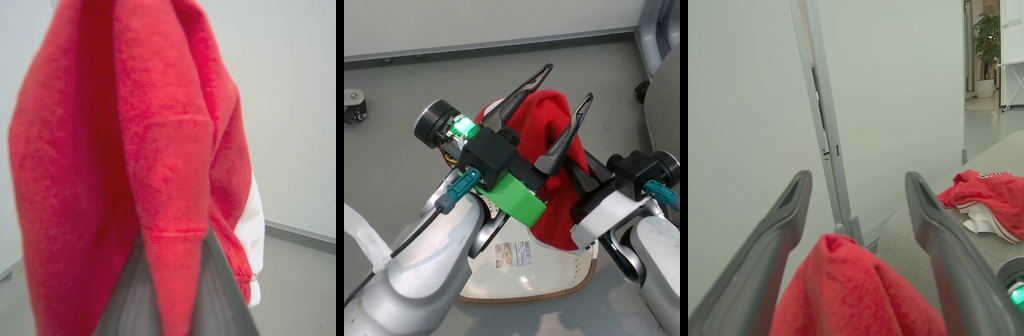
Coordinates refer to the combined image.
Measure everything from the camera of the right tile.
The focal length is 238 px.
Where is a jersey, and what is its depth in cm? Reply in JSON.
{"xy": [995, 200], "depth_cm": 43.8}
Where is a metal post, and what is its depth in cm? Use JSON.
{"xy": [826, 125], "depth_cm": 73.2}
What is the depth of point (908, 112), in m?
1.005
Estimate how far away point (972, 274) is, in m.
0.061
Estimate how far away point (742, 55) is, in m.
0.539
